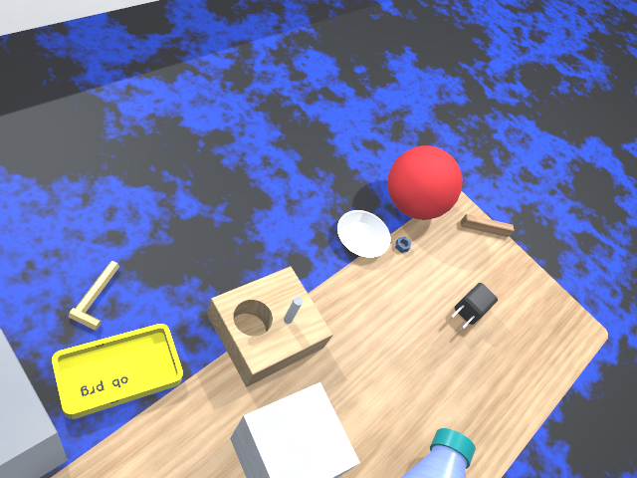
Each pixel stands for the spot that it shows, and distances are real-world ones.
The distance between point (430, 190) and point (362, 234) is 2.9 in.
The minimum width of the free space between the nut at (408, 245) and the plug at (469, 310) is 2.6 in.
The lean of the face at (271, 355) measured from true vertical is 90 degrees.
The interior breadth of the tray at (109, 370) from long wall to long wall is 1.5 in.
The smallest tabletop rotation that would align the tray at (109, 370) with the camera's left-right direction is 24 degrees.
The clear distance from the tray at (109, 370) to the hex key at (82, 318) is 0.5 in.
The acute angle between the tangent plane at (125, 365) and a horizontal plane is 0 degrees.
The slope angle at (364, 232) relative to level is 0 degrees.
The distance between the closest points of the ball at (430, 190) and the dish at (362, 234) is 0.8 in.
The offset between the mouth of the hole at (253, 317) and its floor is 1.0 in.
